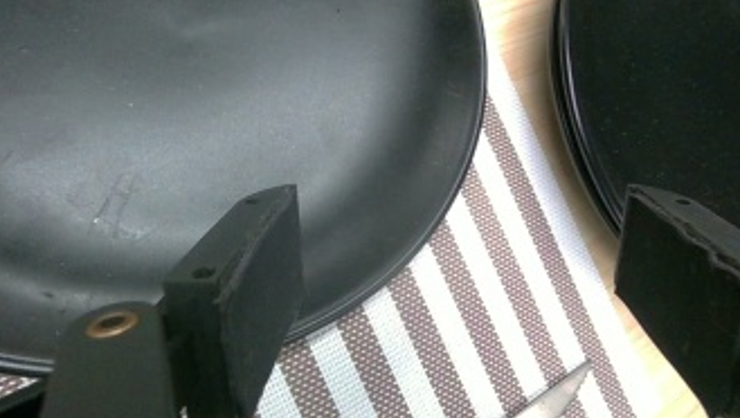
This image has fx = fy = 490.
As far as I can tell, point (x=387, y=365) is 7 in from the camera.
Checking point (x=169, y=19) against point (x=547, y=302), the one with less depth is point (x=169, y=19).
The offset in depth of point (x=504, y=252) relative to point (x=16, y=46) is 2 in.
The image puts point (x=563, y=21) at a depth of 7 in.
Point (x=163, y=37) lies at roughly 6 in from the camera.
